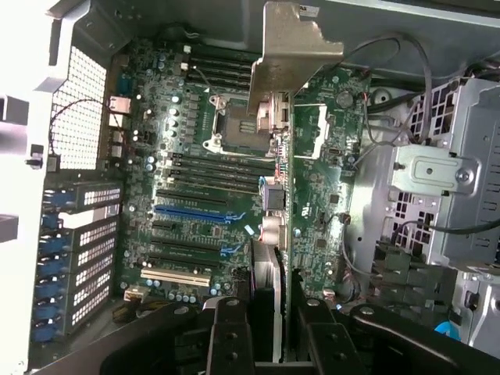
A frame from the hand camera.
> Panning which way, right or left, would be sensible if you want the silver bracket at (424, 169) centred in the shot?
Right
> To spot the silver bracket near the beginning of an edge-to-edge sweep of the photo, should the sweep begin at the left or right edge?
Right
